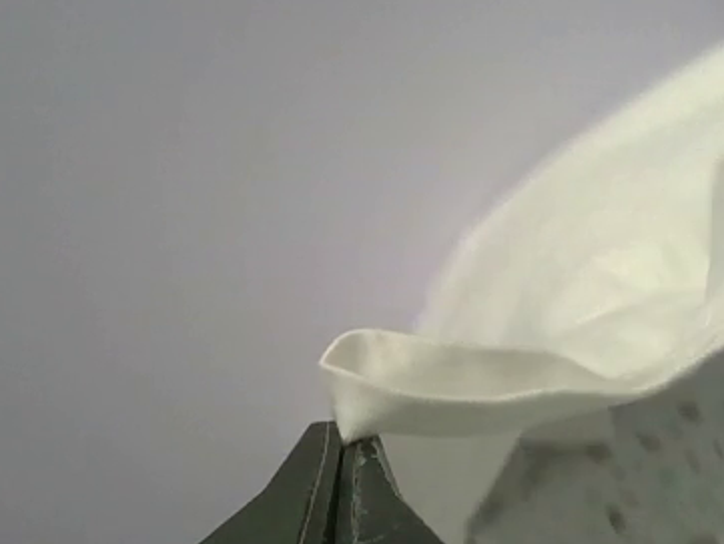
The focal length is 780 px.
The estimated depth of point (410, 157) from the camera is 55.0 centimetres.
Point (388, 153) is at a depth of 54.1 centimetres.
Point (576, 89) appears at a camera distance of 59.0 centimetres.
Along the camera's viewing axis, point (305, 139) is 51.9 centimetres out.
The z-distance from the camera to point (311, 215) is 52.7 centimetres.
